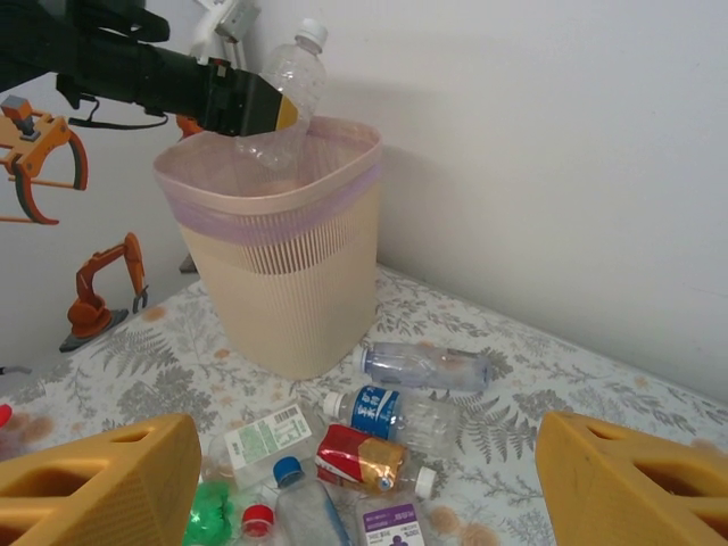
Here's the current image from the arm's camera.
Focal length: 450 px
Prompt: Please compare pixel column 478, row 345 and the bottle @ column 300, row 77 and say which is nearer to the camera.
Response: The bottle @ column 300, row 77 is nearer.

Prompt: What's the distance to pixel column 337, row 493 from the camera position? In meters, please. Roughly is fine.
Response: About 0.49 m from the camera.

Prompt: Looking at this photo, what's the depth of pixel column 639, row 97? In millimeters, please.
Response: Looks like 511 mm.

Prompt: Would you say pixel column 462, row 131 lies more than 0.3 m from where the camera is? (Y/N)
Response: Y

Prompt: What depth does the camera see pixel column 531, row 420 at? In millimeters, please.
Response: About 567 mm from the camera.

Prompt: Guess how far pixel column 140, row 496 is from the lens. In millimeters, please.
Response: I'd estimate 72 mm.

